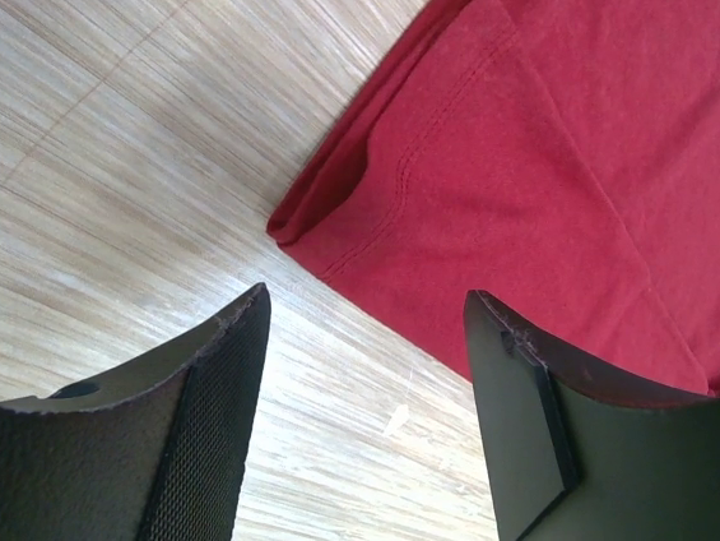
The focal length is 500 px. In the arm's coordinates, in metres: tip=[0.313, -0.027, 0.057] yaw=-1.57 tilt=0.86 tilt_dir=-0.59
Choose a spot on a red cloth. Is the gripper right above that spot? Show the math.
Red cloth: at (566, 144)
Spot straight below the gripper: (307, 267)
Gap right in the image: about 0.139 m
Gap up in the image: about 0.043 m
Image right, in the arm's axes = (cos(yaw), sin(yaw)) = (cos(-1.57), sin(-1.57)) = (0.001, -1.000)
Image up, in the arm's axes = (-sin(yaw), cos(yaw)) = (1.000, 0.001)
Move = gap right * image right + gap up * image up = 0.139 * (0.001, -1.000) + 0.043 * (1.000, 0.001) = (0.043, -0.139) m
Target = tip + move = (0.313, -0.027) + (0.043, -0.139) = (0.356, -0.166) m
Length of the move = sqrt(0.043^2 + (-0.139)^2) = 0.145 m
Lined up (within 0.02 m)? 0.145 >= 0.02, so no
